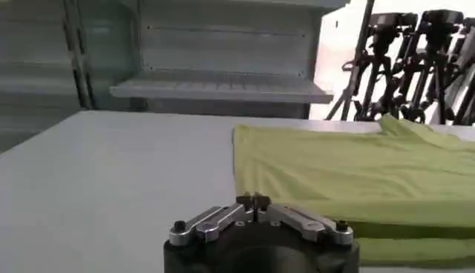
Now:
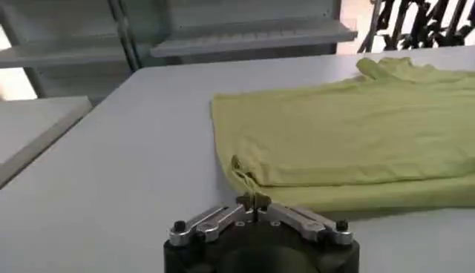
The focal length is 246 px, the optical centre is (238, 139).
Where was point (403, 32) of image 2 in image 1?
[372, 100]
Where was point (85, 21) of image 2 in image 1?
[40, 47]
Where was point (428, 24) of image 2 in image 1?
[395, 96]
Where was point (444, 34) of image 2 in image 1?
[407, 107]
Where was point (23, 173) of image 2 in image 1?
out of view
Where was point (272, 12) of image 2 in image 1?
[247, 65]
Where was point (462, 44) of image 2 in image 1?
[423, 117]
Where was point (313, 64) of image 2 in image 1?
[298, 129]
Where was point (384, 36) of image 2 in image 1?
[355, 102]
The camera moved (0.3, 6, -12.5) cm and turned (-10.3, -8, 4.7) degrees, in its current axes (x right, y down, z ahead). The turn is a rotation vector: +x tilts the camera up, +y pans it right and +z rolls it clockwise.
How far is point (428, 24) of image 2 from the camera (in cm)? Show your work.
Same point in image 1: (395, 96)
Lens distortion: small
Without the rotation = (395, 96) rotated by (10.3, 8, -4.7) degrees = (453, 24)
Parallax in x = 453 - 428 = 25 px
Pixels from centre = 453 - 238 = 215 px
Depth = (focal length * move right - pixels from centre * move ahead) / parallax = (246 * 0.3 - 215 * (-12.5)) / 25 = (73.8 - (-2687.5)) / 25 = 2761.3 / 25 = 110.5 cm
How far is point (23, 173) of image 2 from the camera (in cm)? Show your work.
Same point in image 1: out of view, so can't triangulate
Depth ~ 33.3 cm
